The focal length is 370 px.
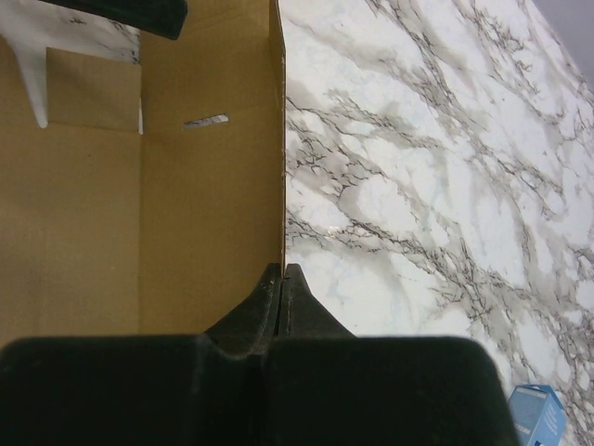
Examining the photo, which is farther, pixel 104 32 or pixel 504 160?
pixel 504 160

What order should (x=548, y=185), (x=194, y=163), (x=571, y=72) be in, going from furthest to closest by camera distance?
1. (x=571, y=72)
2. (x=548, y=185)
3. (x=194, y=163)

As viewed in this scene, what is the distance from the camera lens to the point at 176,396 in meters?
0.033

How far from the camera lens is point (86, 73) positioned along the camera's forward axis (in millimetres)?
205

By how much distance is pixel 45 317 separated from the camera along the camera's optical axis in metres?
0.184

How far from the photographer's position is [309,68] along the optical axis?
0.914 ft

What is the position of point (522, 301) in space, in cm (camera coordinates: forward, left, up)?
(37.5, -23.1, -8.0)

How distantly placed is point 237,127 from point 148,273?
9.4 cm

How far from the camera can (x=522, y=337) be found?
0.369 meters

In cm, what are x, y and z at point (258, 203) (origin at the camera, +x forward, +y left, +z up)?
(17.9, 2.0, 1.0)

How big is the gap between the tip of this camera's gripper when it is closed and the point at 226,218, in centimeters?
5.2

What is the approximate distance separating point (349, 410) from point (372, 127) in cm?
29.4

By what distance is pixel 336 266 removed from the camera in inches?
10.71

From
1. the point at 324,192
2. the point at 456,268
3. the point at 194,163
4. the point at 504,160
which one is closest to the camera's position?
the point at 194,163

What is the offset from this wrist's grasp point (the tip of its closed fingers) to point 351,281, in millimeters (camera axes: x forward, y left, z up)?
(128, -45, -23)

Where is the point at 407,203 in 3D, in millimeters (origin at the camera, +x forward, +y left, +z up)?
(313, -93, 19)

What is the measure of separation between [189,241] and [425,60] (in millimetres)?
284

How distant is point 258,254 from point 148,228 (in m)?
0.073

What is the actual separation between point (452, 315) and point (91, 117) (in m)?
0.315

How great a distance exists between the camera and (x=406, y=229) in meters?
0.309

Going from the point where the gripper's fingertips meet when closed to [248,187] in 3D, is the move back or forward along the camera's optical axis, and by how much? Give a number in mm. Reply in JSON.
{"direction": "forward", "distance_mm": 33}

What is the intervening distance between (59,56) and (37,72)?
15 millimetres

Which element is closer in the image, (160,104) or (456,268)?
(160,104)

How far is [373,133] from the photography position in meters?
0.302

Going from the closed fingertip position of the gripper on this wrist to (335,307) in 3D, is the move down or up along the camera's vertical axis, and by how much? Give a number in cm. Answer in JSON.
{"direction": "down", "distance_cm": 4.1}

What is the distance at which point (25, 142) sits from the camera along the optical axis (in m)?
0.188

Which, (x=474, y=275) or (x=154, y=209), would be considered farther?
(x=474, y=275)
